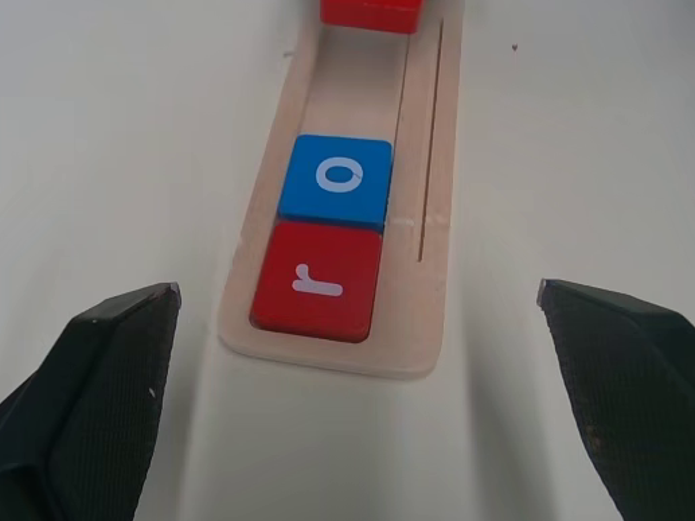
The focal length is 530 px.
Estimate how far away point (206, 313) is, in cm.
13.4
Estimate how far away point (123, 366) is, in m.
0.076
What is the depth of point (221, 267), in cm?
14.1
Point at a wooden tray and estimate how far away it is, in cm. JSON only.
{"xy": [355, 82], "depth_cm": 16.9}
